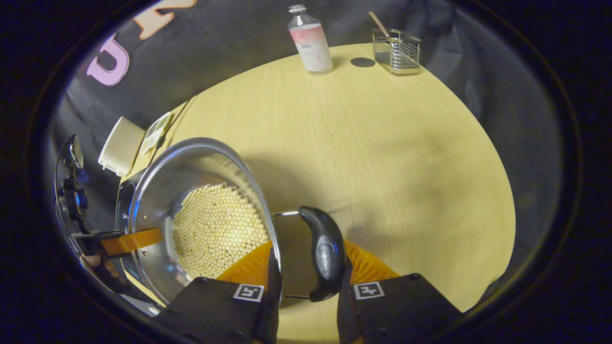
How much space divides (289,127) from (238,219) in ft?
0.57

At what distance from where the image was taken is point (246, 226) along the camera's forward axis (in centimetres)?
18.1

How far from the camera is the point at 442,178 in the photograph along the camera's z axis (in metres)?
0.17

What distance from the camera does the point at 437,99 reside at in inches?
8.25

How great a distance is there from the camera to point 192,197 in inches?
8.42

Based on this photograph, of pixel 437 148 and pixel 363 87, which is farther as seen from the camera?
pixel 363 87

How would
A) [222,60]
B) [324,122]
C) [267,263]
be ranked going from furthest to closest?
[222,60], [324,122], [267,263]

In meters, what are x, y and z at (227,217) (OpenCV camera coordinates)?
(-0.099, 0.066, 0.194)

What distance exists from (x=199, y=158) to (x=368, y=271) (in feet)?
0.69

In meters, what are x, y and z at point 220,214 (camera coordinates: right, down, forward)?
(-0.112, 0.064, 0.198)

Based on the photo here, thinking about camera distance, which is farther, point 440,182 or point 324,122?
point 324,122

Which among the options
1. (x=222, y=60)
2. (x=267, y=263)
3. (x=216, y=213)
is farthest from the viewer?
(x=222, y=60)

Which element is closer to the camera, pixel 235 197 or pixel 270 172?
pixel 235 197

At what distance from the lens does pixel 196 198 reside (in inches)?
8.37

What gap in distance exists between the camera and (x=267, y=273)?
84 mm

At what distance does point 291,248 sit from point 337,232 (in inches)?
3.78

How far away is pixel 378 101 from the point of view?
0.785ft

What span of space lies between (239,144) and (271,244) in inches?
8.56

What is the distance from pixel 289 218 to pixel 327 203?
48 mm

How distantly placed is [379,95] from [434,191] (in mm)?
197

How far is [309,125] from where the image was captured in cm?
25.3

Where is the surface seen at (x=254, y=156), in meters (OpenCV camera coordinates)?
(-0.081, -0.027, 0.258)

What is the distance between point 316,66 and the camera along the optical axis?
28.2 centimetres
